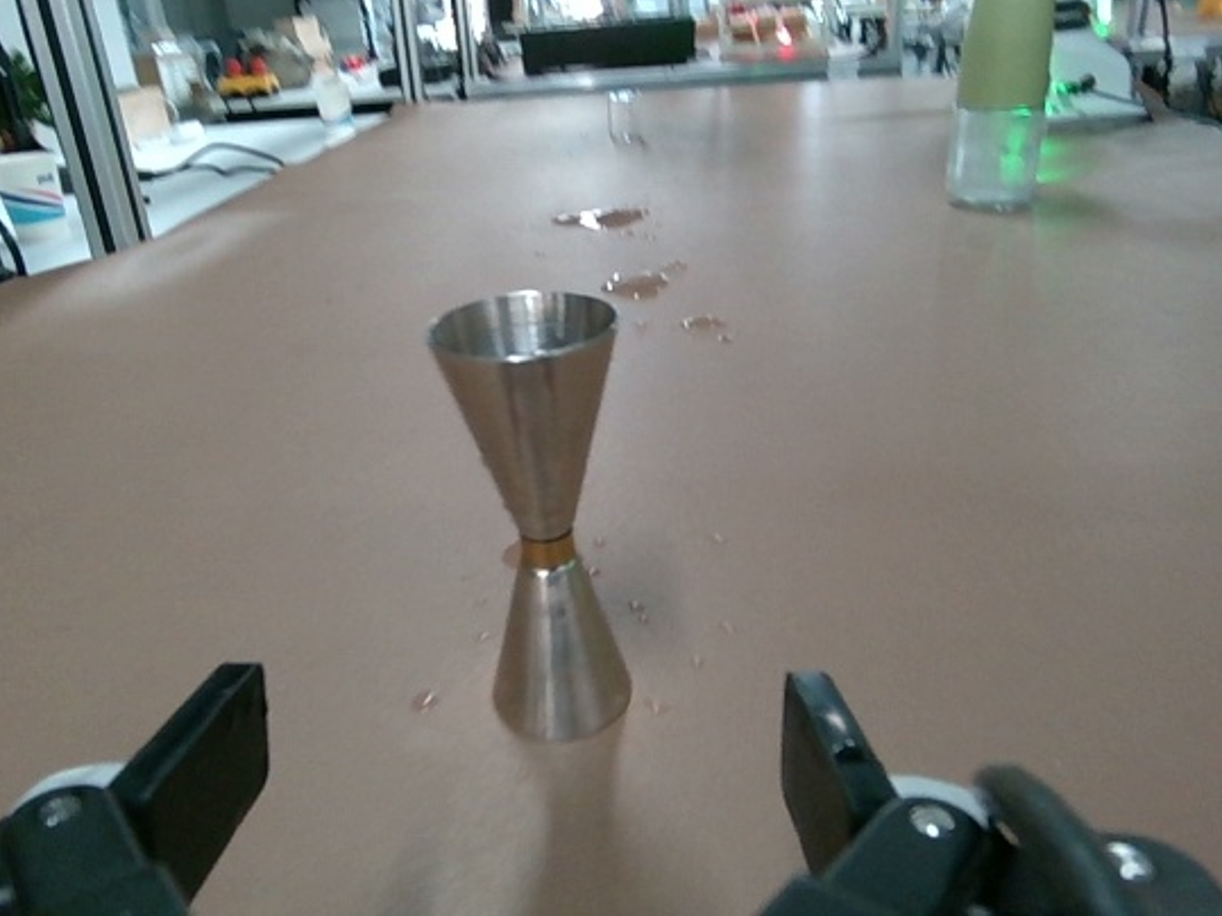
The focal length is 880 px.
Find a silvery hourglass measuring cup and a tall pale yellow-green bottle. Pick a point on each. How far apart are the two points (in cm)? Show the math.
Silvery hourglass measuring cup: at (540, 511), depth ≈ 22.6 cm
Tall pale yellow-green bottle: at (1005, 46), depth ≈ 70.5 cm
Offset in the image plane ≈ 46.6 cm
Depth offset = 70.5 − 22.6 = 47.9 cm
Total distance = √(offset in the image plane² + depth offset²) = √(46.6² + 47.9²) = 66.8 cm
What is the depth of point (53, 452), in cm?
43.2
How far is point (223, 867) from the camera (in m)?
0.21
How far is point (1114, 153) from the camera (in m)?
0.94
